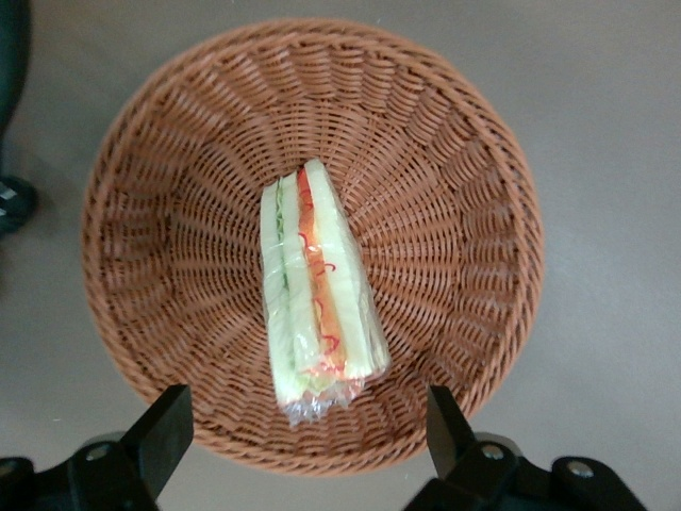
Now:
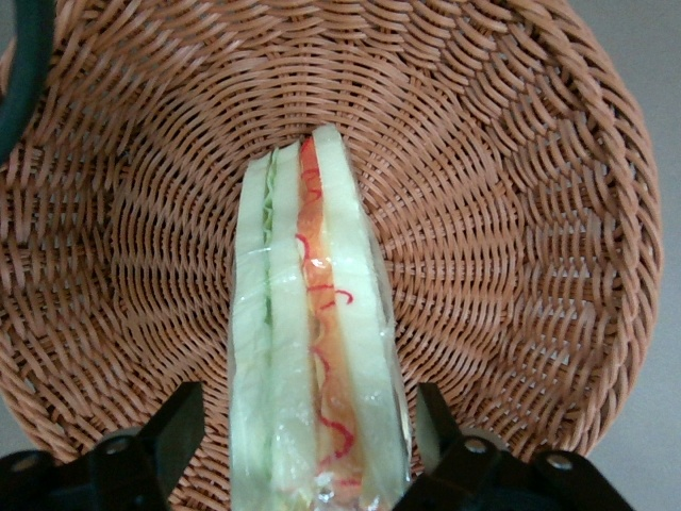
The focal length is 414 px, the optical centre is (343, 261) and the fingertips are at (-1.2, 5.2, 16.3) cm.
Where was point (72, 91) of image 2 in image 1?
[145, 154]
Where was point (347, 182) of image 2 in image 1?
[328, 197]
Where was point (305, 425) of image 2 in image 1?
[311, 332]
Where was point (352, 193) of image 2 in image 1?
[332, 203]
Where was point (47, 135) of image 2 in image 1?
[130, 185]
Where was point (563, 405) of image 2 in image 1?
[493, 334]
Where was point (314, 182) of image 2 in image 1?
[307, 198]
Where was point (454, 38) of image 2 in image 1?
[392, 94]
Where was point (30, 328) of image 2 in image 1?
[126, 315]
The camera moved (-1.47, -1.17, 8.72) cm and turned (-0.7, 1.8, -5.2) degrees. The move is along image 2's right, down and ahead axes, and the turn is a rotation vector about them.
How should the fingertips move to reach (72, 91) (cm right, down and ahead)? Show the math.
Match in image 1: (145, 154)
Lens distortion: small
Without the rotation = (145, 154) rotated by (0.7, -1.8, 5.2) degrees = (139, 128)
Disparity in x = 139 - 72 = 67 px
Pixels from centre = 139 - 343 = -204 px
Depth = (focal length · move right - pixels from centre · move ahead) / disparity = (414 · (-1.47) - (-204) · 8.72) / 67 = (-608.58 - (-1778.88)) / 67 = 1170.3 / 67 = 17.5 cm
Right of the camera = (x - centre x) · depth / focal length = (72 - 343) · 17.5 / 414 = -11.5 cm
Down from the camera = (y - centre y) · depth / focal length = (91 - 261) · 17.5 / 414 = -7.2 cm
From the fingertips = (right, down, depth) - fingertips = (-11.5, -7.2, 17.5) - (-1.2, 5.2, 16.3) = (-10.3, -12.4, 1.2) cm
Would closing now pinch that exact spot? no
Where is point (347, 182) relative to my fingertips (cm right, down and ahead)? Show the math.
Match in image 1: (328, 197)
Lens distortion: small
Without the rotation = (328, 197) rotated by (0.7, -1.8, 5.2) degrees = (321, 190)
Disparity in x = 321 - 347 = -26 px
Pixels from centre = 321 - 343 = -22 px
Depth = (focal length · move right - pixels from centre · move ahead) / disparity = (414 · (-1.47) - (-22) · 8.72) / (-26) = (-608.58 - (-191.84)) / (-26) = -416.74 / (-26) = 16.0 cm
Right of the camera = (x - centre x) · depth / focal length = (347 - 343) · 16.0 / 414 = 0.2 cm
Down from the camera = (y - centre y) · depth / focal length = (182 - 261) · 16.0 / 414 = -3.1 cm
From the fingertips = (right, down, depth) - fingertips = (0.2, -3.1, 16.0) - (-1.2, 5.2, 16.3) = (1.4, -8.3, -0.3) cm
Would closing now pinch that exact spot? no
